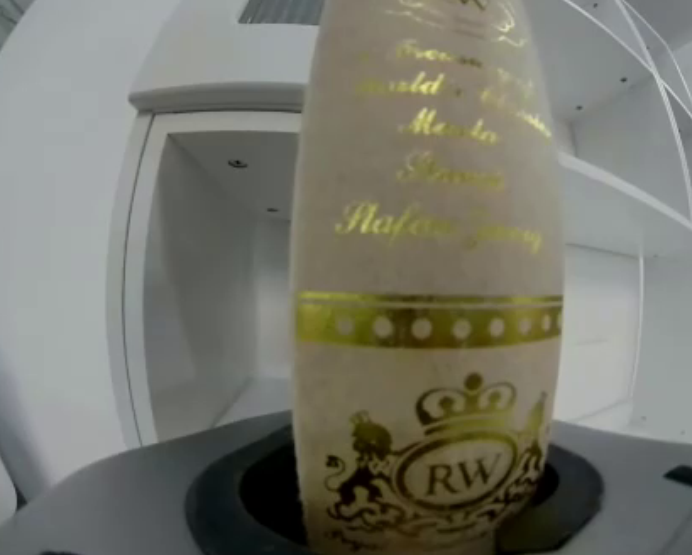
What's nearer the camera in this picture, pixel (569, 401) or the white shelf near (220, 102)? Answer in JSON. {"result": "white shelf near (220, 102)"}
